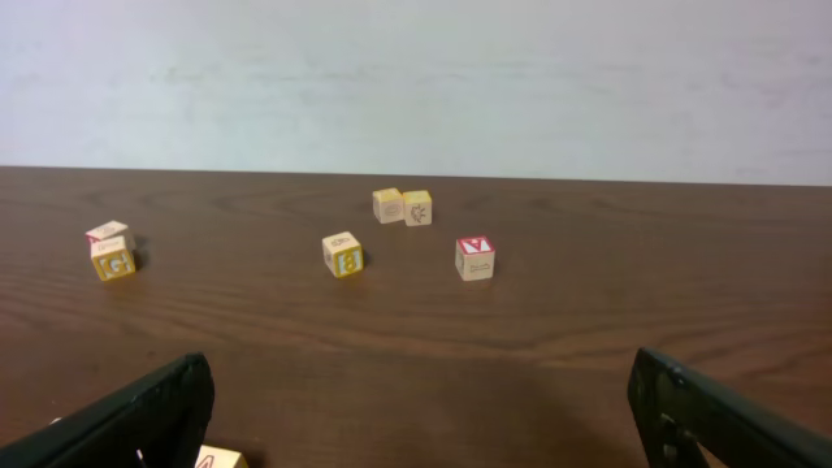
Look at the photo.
Not the length, the width: how wide is the white-faced block located at (475,247), in centimeters? Just the number. 3.4
Not the length, the width: how wide is the pale block located at (342,247), in centimeters? Just the number. 3.5
